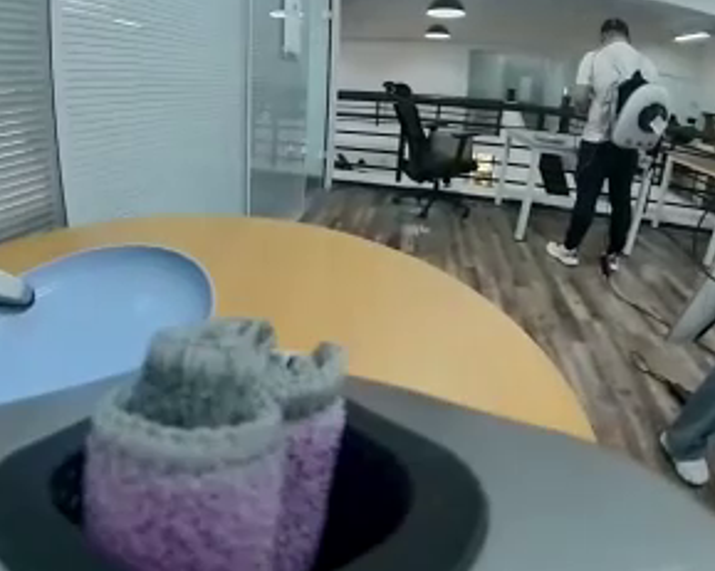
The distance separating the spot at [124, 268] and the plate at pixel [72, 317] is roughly 0.08 meters.
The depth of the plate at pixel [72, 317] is 0.30 meters.
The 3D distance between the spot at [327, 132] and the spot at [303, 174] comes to 0.93 meters.
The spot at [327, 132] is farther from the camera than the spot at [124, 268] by 3.10 meters.
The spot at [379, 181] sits 3.92 meters from the camera.
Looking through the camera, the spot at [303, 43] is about 2.18 meters away.
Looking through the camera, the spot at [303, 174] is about 2.79 meters away.
